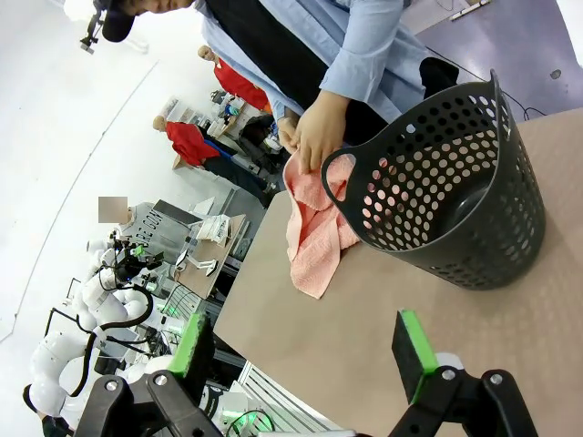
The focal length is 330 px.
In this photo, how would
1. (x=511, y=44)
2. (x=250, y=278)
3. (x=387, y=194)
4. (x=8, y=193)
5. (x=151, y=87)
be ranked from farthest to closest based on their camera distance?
(x=151, y=87)
(x=8, y=193)
(x=511, y=44)
(x=250, y=278)
(x=387, y=194)

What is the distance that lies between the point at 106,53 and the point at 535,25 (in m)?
4.825

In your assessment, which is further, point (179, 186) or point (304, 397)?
point (179, 186)

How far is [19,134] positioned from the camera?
3.074 meters

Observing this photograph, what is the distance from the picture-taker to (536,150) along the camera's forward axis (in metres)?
0.432

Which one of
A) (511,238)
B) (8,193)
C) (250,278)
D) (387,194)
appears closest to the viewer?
(511,238)

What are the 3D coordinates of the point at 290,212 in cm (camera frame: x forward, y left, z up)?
(111.8, 1.1, 3.9)

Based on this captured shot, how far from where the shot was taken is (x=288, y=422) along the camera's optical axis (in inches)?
31.77

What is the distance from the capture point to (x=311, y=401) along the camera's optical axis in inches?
23.15

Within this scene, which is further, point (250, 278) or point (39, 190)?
point (39, 190)

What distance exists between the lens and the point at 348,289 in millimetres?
675

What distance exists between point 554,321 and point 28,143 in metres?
4.821

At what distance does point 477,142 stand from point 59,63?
4890mm

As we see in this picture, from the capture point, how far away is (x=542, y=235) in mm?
353

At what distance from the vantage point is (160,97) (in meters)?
4.044

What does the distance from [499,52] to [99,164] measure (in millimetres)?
4400

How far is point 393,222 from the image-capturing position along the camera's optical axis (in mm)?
481

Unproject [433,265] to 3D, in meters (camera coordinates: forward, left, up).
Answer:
(0.349, -0.158, -0.047)

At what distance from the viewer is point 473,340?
393 mm

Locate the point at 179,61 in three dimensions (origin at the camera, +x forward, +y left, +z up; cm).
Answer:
(412.9, 161.8, 231.8)

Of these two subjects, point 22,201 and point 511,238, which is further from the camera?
point 22,201

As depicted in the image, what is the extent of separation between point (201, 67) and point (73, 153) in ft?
7.106

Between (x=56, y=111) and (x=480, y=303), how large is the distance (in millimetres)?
4708
